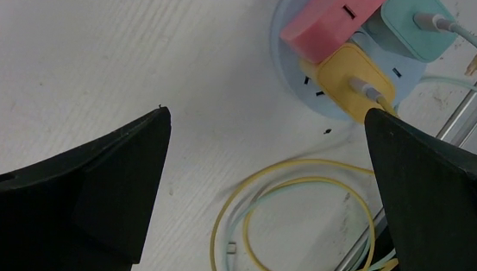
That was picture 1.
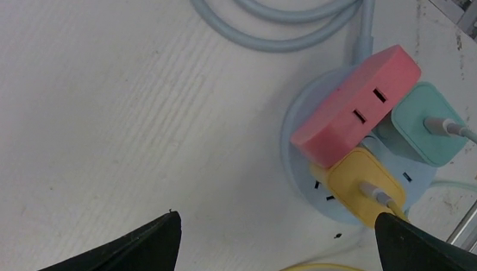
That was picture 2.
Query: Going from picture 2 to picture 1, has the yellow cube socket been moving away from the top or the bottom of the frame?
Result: the bottom
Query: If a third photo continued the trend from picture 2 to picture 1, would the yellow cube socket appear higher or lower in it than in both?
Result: higher
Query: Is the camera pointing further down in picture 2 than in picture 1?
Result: no
